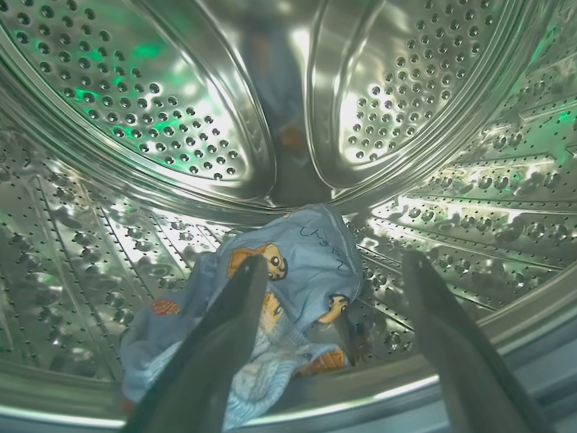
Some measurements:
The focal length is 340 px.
proximity winner the spot at pixel (456, 158) vs the light blue garment at (310, 263)	The light blue garment at (310, 263)
depth of the spot at pixel (301, 273)	28.6 cm
straight-line distance the light blue garment at (310, 263) to the spot at pixel (319, 278)	2.0 cm
